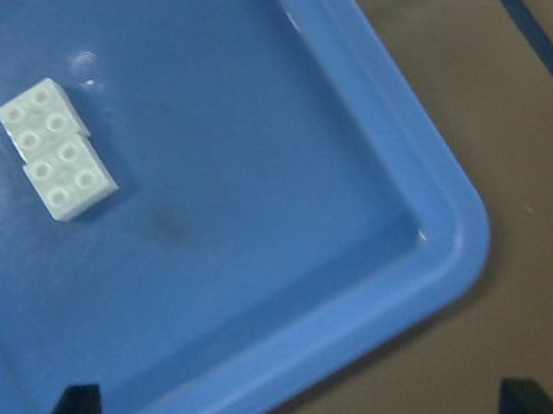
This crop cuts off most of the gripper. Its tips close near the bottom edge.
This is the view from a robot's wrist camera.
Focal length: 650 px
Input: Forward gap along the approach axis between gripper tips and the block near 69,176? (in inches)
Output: 6.1 inches
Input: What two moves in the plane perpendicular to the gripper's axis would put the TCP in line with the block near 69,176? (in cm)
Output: left: 9.8 centimeters; up: 3.7 centimeters
